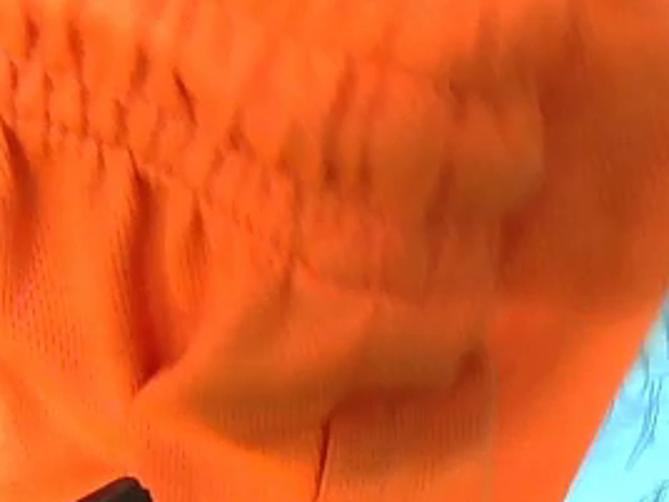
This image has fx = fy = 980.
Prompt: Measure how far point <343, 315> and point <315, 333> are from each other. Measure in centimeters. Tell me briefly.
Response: Around 0.5 centimetres, point to point.

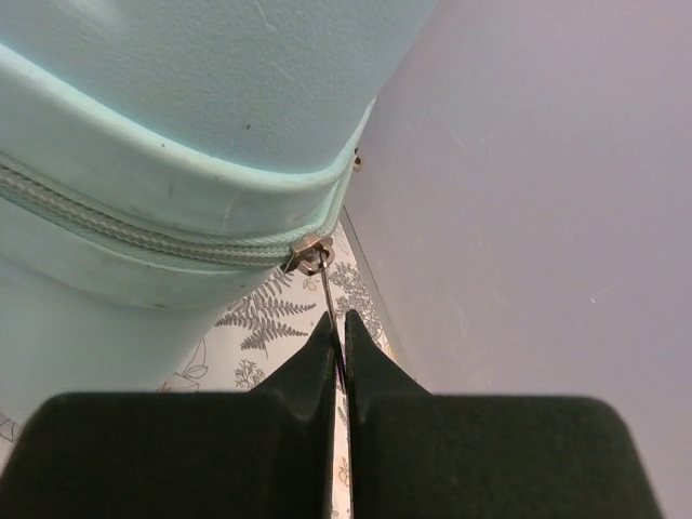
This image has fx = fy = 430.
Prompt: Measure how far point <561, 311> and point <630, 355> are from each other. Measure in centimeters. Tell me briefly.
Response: Around 4.3 centimetres, point to point.

